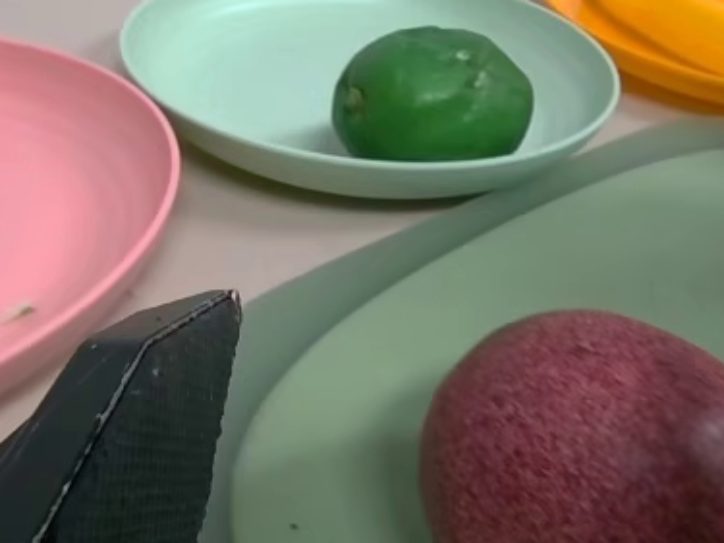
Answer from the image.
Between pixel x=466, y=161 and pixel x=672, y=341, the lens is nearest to pixel x=672, y=341.
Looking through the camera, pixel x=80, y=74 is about 9.9 inches away.
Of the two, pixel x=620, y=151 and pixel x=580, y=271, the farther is pixel x=620, y=151.
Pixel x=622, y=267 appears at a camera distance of 9.1 inches.
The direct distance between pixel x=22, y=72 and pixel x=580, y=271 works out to 7.7 inches.
